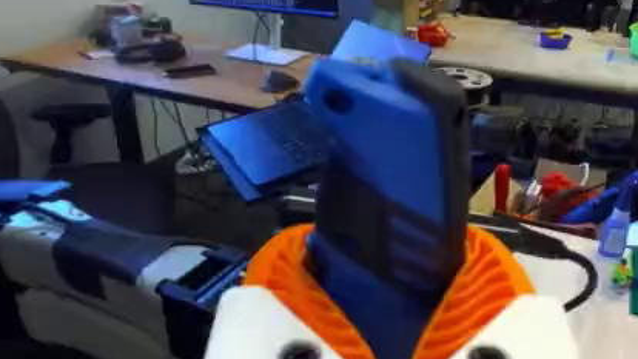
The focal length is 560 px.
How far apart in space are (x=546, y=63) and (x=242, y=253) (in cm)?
226.8

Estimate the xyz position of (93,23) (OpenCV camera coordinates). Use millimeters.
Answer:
(-1037, -721, 2761)

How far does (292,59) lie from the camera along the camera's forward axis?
7.380 ft

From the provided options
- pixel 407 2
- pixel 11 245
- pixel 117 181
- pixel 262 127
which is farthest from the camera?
pixel 407 2

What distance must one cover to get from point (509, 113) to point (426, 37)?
0.938 m

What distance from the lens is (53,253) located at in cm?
47.1

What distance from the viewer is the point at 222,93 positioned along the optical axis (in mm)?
1891

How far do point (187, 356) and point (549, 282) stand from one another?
1.723 ft

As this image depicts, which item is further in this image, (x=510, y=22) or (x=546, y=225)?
(x=510, y=22)

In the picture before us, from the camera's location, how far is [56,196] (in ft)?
1.795

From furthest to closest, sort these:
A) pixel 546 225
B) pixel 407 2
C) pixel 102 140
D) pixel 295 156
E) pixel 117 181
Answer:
1. pixel 102 140
2. pixel 407 2
3. pixel 117 181
4. pixel 295 156
5. pixel 546 225

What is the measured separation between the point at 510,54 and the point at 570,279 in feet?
6.491

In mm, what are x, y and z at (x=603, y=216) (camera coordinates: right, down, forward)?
(561, 72, 1059)

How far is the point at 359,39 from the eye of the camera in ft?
4.536

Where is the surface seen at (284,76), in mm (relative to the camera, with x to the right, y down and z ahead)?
(-114, -351, 1952)

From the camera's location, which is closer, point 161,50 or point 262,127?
point 262,127

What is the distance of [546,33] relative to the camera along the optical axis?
9.117 feet

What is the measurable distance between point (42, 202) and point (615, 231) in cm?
72.8

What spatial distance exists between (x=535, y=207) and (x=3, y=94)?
7.158 feet

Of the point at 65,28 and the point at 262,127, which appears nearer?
the point at 262,127

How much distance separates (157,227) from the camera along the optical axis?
1838mm

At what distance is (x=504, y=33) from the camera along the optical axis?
9.562 ft

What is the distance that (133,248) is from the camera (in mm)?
458
